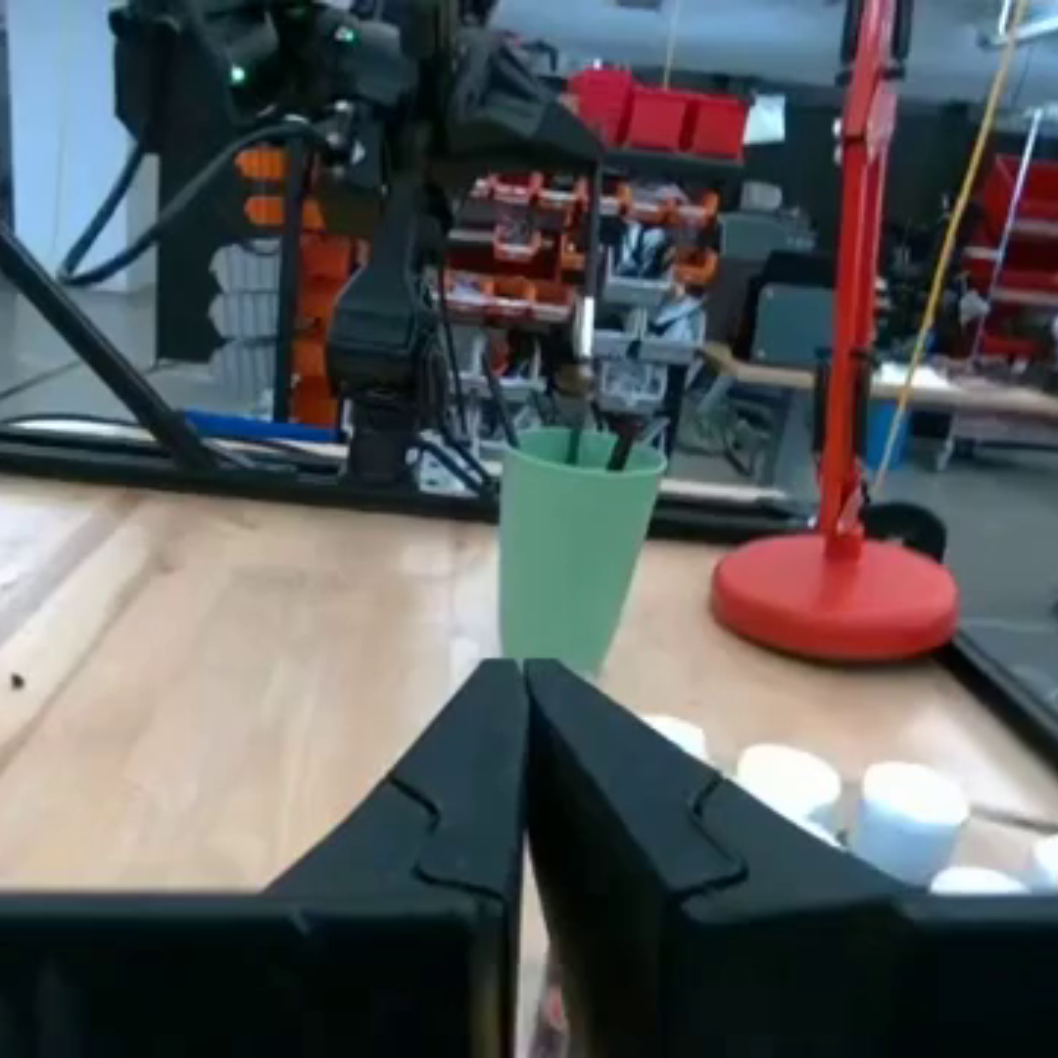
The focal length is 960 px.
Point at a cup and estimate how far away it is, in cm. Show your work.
Pixel: (574, 504)
Edges: (500, 527), (632, 567)
Size in the image = √((632 − 500)² + (567 − 527)²) = 138 px
Physical size ≈ 7.2 cm
Distance = focal length × physical size / size in the image = 960 × 7.2 / 138 = 50.1 cm
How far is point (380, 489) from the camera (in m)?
0.752
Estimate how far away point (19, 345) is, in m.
3.763
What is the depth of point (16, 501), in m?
0.699
